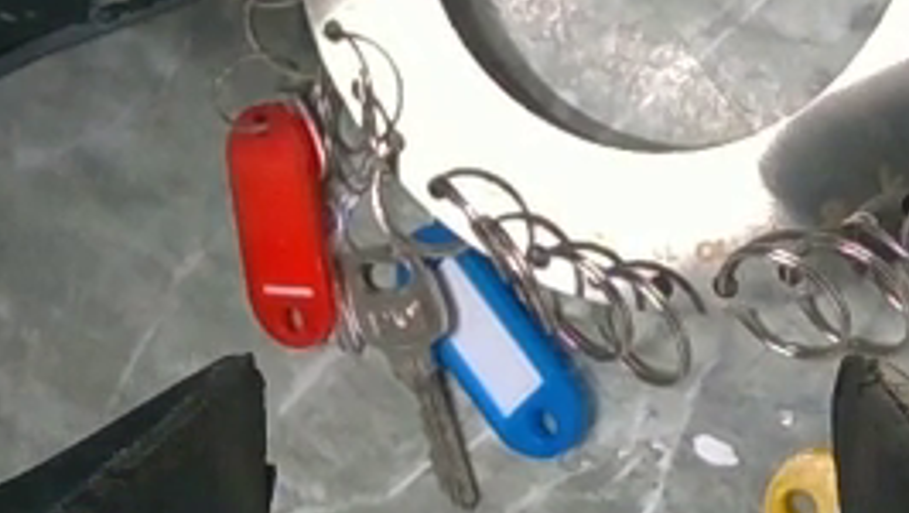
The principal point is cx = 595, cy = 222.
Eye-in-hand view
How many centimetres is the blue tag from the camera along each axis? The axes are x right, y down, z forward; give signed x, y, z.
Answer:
[-1.5, 2.6, 24.2]
